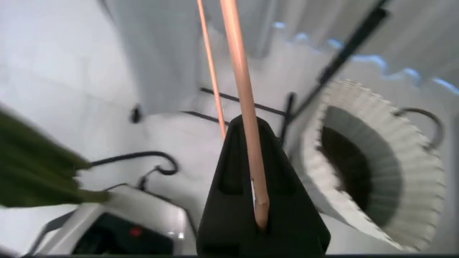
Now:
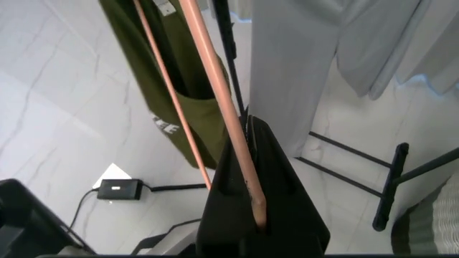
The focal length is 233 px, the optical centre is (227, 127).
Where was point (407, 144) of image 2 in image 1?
[293, 93]
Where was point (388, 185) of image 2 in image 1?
[283, 129]
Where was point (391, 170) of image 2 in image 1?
[284, 117]
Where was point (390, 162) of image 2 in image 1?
[281, 109]
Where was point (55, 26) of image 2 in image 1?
out of view
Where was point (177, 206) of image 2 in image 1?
[89, 184]
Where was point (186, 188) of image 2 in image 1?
[96, 164]
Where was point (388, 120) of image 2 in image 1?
[279, 74]
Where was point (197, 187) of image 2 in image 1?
[109, 161]
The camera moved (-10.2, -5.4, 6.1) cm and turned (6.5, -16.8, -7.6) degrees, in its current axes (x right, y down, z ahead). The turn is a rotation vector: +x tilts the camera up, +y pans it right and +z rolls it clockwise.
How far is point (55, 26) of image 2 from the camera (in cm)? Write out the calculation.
Match in image 1: out of view, so can't triangulate
Depth ≈ 189.7 cm
